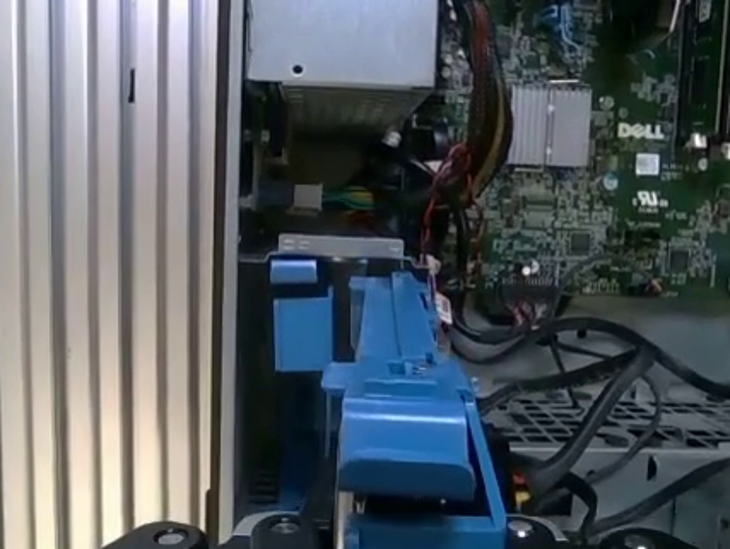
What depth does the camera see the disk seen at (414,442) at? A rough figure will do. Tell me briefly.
9 cm, roughly.
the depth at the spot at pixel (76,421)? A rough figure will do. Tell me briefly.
Looks like 38 cm.
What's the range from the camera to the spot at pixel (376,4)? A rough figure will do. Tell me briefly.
About 22 cm.
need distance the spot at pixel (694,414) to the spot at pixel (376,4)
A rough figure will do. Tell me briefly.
Looks like 29 cm.
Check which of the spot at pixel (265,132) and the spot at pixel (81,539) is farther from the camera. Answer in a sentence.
My answer is the spot at pixel (81,539).
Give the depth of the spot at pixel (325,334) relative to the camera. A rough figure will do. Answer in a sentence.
I'd estimate 24 cm.
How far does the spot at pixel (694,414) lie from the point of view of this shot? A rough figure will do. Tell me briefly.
About 38 cm from the camera.
